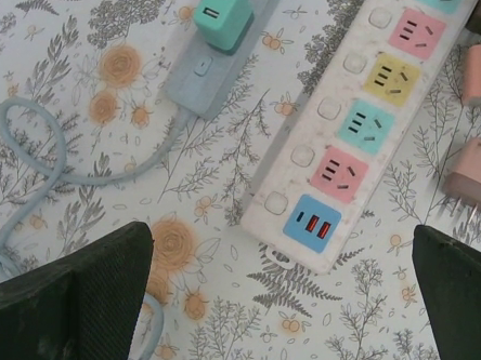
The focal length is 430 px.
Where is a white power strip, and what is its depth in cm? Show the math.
Pixel: (308, 204)
Edges: (331, 61), (417, 109)
Size in pixels = sqrt((417 - 331)^2 + (109 - 61)^2) = 98 px
Physical size: about 7.6 cm
Depth = focal length * physical size / size in pixels = 430 * 7.6 / 98 = 33.3 cm
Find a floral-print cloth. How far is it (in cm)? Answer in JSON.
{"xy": [62, 13], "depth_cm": 41.1}
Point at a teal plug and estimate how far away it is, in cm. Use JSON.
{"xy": [223, 15], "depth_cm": 30.6}
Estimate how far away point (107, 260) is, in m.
0.11
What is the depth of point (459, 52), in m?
0.35
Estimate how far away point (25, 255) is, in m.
0.38
